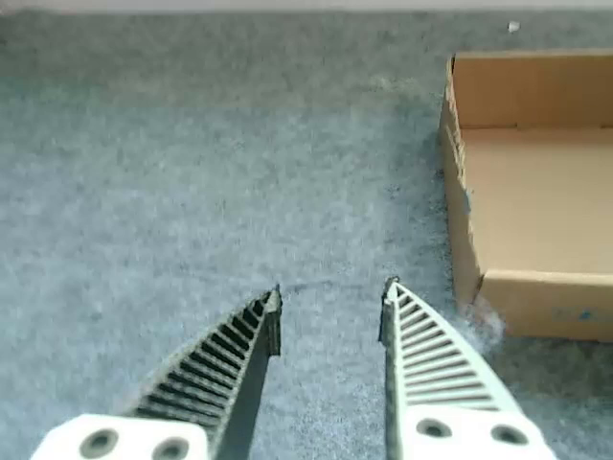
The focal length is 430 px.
the surface at x=53, y=272 depth from viewpoint = 26.6 centimeters
camera-to-surface at x=249, y=34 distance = 40.5 centimeters
the surface at x=167, y=297 observed depth = 24.4 centimeters
the surface at x=581, y=152 observed depth = 26.0 centimeters
